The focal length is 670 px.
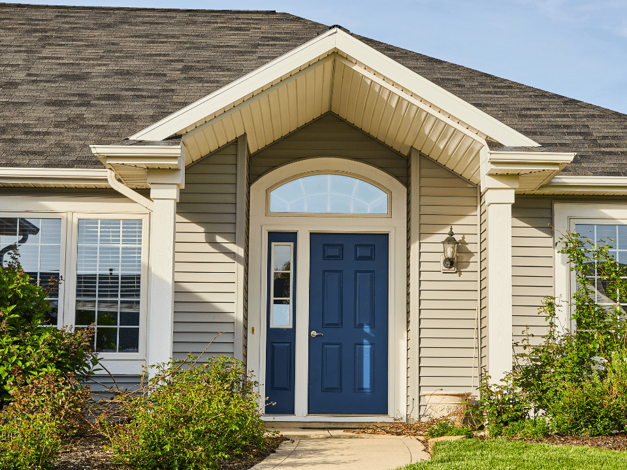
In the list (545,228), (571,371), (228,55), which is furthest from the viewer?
(228,55)

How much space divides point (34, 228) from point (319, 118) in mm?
3164

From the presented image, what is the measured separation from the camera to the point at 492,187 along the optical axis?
5776 mm

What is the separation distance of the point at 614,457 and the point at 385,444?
1.86 m

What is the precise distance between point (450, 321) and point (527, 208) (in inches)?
55.9

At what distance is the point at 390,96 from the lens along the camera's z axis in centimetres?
614

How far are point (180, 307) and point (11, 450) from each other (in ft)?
8.83

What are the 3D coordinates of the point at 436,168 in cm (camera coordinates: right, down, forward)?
(130, -70, 698)

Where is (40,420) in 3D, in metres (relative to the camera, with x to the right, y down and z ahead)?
(-1.69, 1.16, 4.26)

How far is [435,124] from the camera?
20.0ft

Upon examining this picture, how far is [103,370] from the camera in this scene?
677 centimetres

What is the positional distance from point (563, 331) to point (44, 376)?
4.79 m

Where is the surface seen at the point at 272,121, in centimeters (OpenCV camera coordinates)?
(-41, -114, 670)

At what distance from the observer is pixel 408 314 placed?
7.06 meters

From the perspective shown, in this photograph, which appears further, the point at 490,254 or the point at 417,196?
the point at 417,196

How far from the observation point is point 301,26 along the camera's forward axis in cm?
906

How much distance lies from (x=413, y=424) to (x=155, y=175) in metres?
3.49

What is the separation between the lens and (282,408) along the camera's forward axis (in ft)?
23.1

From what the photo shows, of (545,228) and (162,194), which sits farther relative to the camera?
(545,228)

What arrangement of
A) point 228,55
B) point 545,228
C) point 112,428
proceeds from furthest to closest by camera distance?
point 228,55, point 545,228, point 112,428

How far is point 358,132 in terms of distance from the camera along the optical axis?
24.0 feet

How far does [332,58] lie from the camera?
6.12 metres
